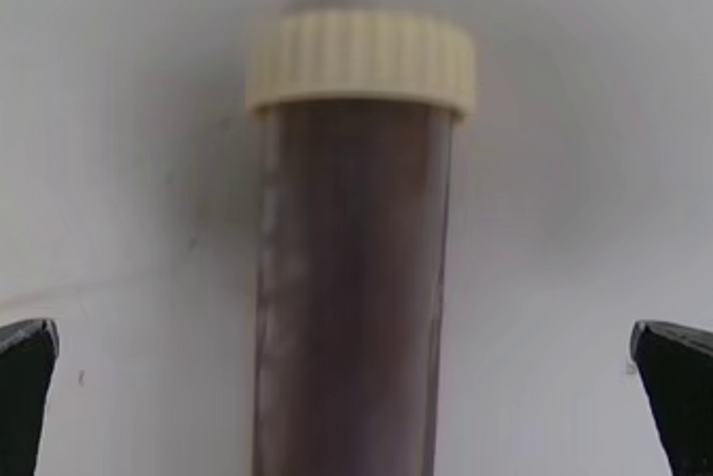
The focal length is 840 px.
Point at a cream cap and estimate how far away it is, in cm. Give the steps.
Position in the image: (360, 60)
Edges: (249, 59), (476, 66)
Apparent size = sqrt((476 - 249)^2 + (66 - 59)^2) = 227 px
True size ≈ 3.4 cm
Distance from the camera = focal length * true size / apparent size = 840 * 3.4 / 227 = 12.6 cm
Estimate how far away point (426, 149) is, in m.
0.120
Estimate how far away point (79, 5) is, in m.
0.144
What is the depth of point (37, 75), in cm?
14.5
